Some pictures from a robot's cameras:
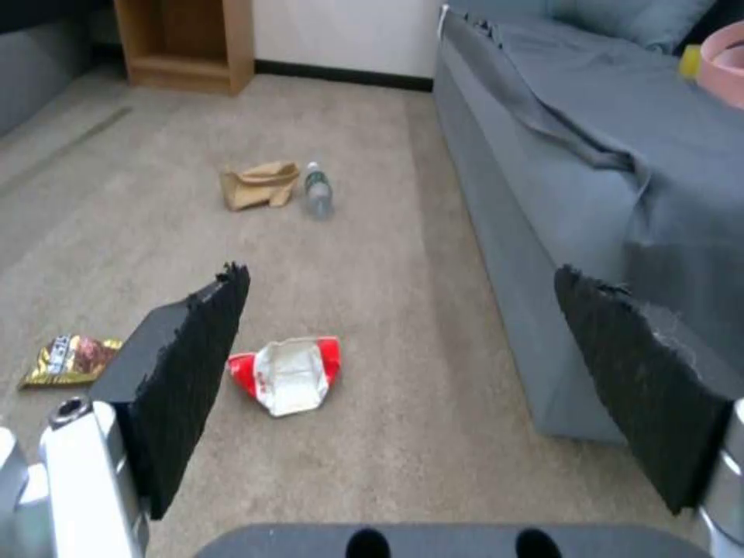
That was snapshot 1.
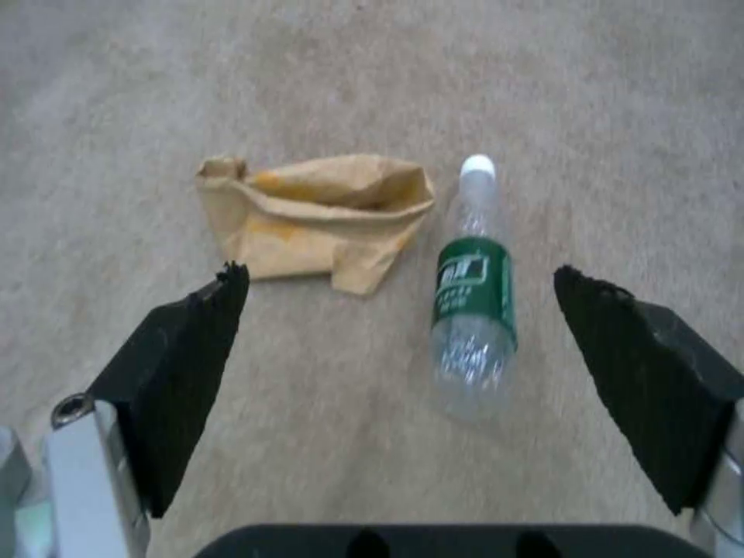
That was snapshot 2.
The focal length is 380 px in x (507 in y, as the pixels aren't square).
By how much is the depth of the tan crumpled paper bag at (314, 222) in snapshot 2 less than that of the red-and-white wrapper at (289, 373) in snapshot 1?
8.5 in
